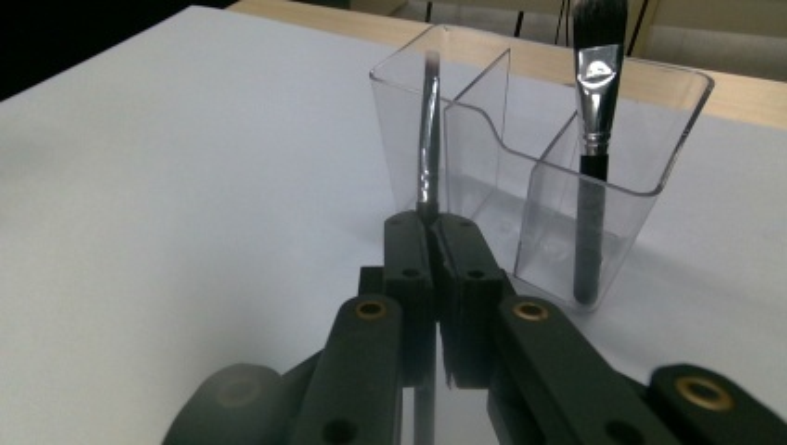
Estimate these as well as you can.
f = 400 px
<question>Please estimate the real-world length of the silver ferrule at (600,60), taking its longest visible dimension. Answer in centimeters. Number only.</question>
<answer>4.4</answer>
